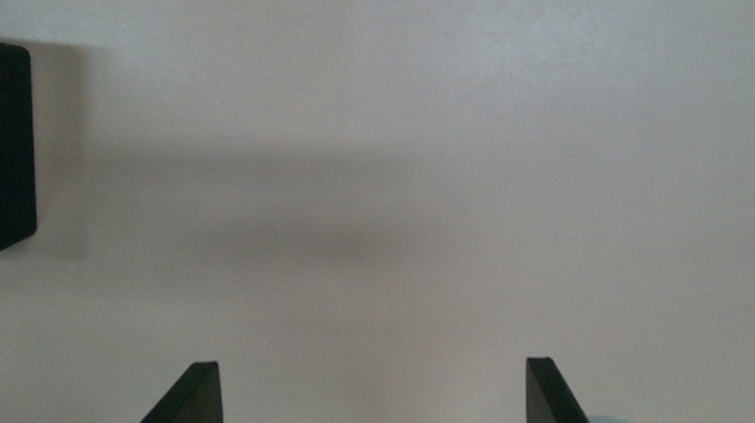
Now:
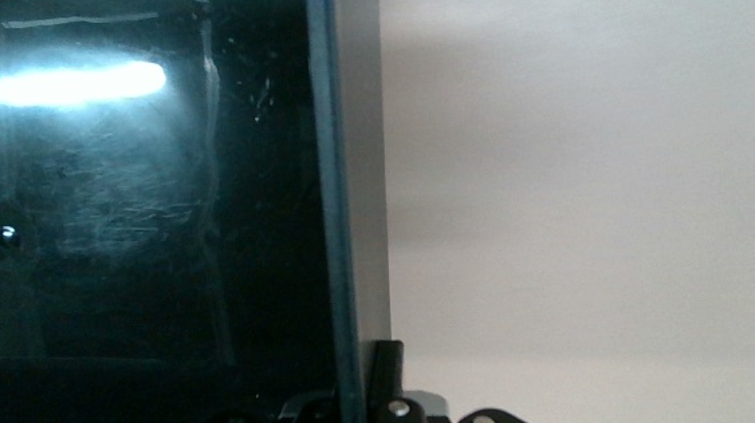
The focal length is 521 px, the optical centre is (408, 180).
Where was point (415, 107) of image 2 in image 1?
[528, 35]
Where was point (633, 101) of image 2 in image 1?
[651, 38]
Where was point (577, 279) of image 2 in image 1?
[615, 146]
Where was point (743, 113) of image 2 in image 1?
[712, 48]
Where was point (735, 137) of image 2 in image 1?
[708, 62]
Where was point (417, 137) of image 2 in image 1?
[528, 53]
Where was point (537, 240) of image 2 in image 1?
[592, 120]
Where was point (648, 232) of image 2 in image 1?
[658, 118]
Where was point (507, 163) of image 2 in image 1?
[578, 71]
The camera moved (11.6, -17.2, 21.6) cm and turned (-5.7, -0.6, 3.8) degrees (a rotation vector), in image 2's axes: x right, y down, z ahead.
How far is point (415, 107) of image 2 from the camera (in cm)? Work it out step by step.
Match in image 1: (528, 35)
Lens distortion: small
With the camera's turn undone = (528, 35) rotated by (5.7, 0.6, -3.8) degrees = (526, -31)
Parallax in y = -31 - 107 = -138 px
Pixels from centre = -31 - 180 = -211 px
Depth = (focal length * move down - pixels from centre * move ahead) / parallax = (521 * (-17.2) - (-211) * 21.6) / (-138) = (-8961.2 - (-4557.6)) / (-138) = -4403.6 / (-138) = 31.9 cm
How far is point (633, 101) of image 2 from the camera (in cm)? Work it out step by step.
Match in image 1: (651, 38)
Lens distortion: small
With the camera's turn undone = (651, 38) rotated by (5.7, 0.6, -3.8) degrees = (654, -37)
Parallax in y = -37 - 101 = -138 px
Pixels from centre = -37 - 180 = -217 px
Depth = (focal length * move down - pixels from centre * move ahead) / parallax = (521 * (-17.2) - (-217) * 21.6) / (-138) = (-8961.2 - (-4687.2)) / (-138) = -4274 / (-138) = 31.0 cm
